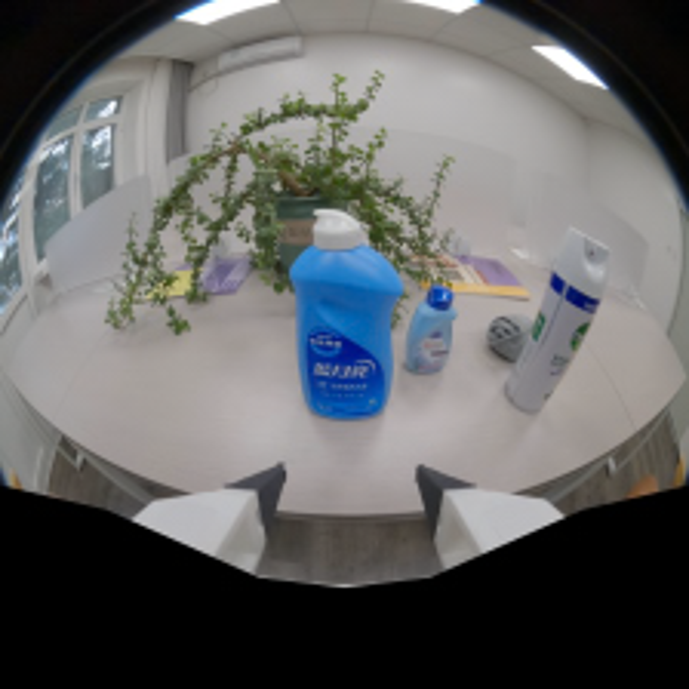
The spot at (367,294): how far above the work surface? Its height is 5.6 inches.
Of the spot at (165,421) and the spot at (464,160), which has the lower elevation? It's the spot at (165,421).
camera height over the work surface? The camera is at 9.2 inches.
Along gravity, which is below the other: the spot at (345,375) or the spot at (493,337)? It's the spot at (493,337).
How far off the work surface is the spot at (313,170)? It's 8.4 inches up.
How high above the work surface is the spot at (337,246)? It's 6.9 inches up.
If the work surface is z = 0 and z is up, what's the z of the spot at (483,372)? It's 0.0 inches up.
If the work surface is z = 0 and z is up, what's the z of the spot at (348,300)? Its height is 5.5 inches.
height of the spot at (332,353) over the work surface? Its height is 3.6 inches.
